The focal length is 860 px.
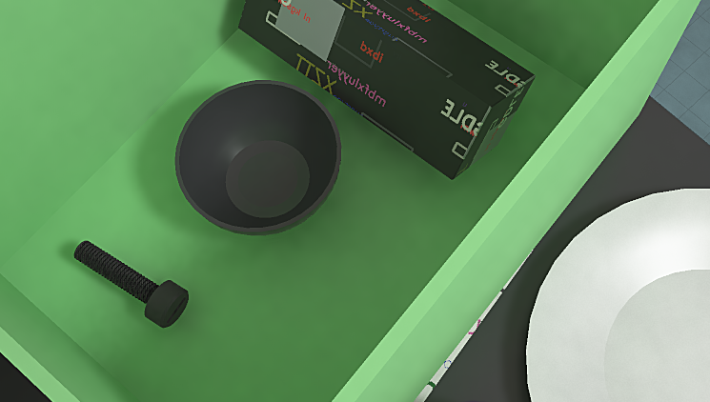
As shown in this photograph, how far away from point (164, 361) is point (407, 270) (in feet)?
0.593

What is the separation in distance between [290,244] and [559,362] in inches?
8.07

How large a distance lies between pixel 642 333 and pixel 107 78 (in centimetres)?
40.6

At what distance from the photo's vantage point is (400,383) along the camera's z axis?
0.456 m

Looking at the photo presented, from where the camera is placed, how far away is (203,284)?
0.614 metres

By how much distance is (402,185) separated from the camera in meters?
0.634

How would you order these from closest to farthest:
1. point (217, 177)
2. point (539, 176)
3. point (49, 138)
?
point (539, 176) → point (49, 138) → point (217, 177)

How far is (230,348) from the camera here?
0.596 m

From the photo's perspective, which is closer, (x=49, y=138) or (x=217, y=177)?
(x=49, y=138)

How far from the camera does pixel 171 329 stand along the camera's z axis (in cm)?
60.3

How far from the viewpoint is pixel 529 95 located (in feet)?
2.150

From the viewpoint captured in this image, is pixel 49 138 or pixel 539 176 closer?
pixel 539 176

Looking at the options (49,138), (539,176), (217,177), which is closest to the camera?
(539,176)

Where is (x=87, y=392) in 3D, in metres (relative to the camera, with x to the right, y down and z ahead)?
(-0.128, 0.092, 0.413)

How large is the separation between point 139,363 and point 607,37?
15.47 inches

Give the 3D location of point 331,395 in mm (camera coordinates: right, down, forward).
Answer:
(-16, 132, 580)

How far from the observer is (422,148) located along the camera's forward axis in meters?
0.591

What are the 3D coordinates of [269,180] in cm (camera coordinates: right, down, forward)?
(-6.4, -1.5, 63.7)

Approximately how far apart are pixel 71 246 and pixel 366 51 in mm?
259

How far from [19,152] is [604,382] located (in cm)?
41.6

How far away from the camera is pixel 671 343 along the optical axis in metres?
0.579

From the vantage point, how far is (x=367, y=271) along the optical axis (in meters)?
0.611
